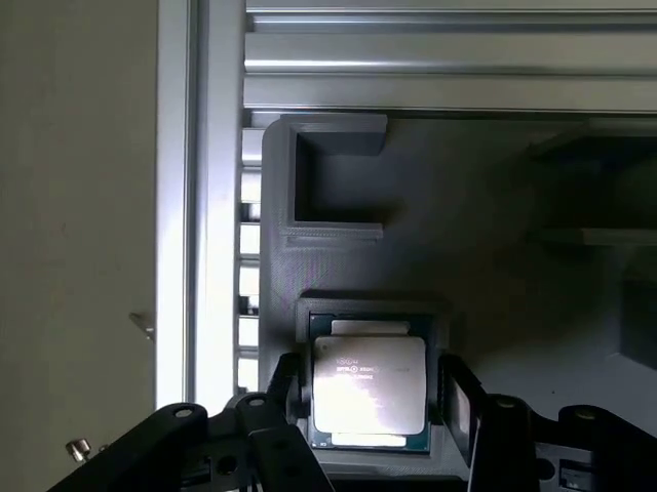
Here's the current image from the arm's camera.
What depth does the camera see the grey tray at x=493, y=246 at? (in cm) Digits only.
15.8
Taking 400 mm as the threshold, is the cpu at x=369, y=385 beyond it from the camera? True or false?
false
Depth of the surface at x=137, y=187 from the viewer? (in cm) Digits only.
98.1
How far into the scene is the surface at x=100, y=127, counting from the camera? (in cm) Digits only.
98.2
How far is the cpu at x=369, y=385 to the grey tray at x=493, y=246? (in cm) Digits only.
7.2
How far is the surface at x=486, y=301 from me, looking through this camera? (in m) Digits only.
0.159
